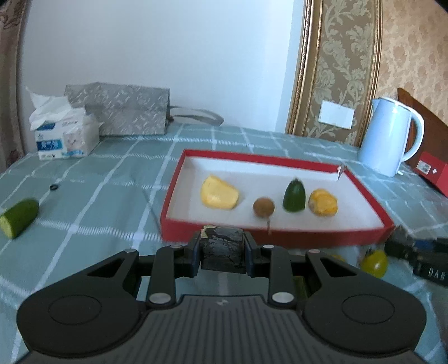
If the camera's axes are x right, y down, z forward, what are the coordinates of the brown longan relative to the camera, in centimetres? (5.2, 2.6, 25.5)
